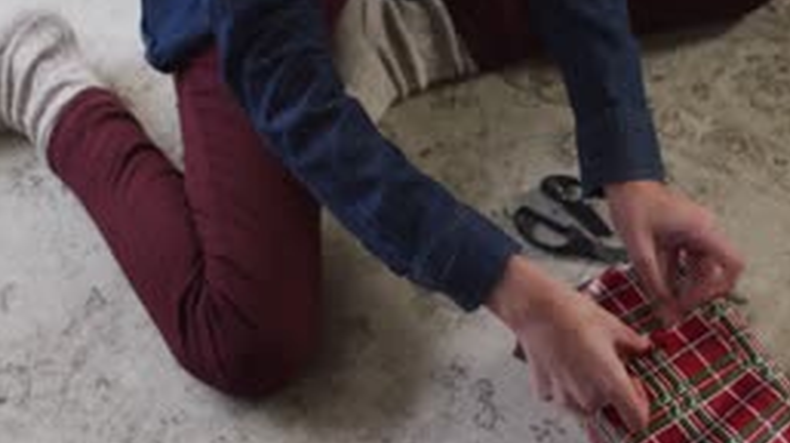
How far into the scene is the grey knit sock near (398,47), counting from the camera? approximately 219.0 cm
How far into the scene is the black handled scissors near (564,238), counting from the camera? approximately 212.1 cm
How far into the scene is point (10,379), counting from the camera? approximately 205.9 cm
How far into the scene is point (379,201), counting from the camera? approximately 180.6 cm
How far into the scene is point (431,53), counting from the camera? approximately 221.1 cm
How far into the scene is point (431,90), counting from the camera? approximately 223.5 cm
